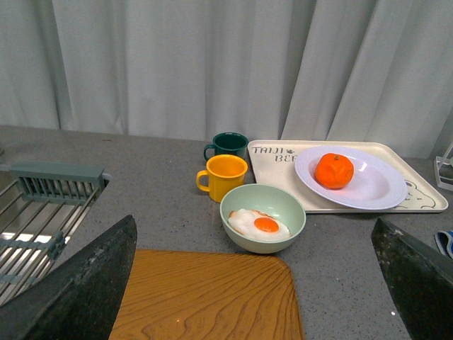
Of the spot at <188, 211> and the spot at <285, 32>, the spot at <188, 211> is lower.
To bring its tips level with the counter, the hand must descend 27.7 centimeters.
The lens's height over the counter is 34.7 centimeters.
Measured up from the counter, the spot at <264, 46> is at 25.0 centimeters.
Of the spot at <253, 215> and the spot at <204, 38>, the spot at <204, 38> is higher.
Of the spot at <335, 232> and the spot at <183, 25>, the spot at <183, 25> is higher.
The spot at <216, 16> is 30.2 centimeters above the counter.
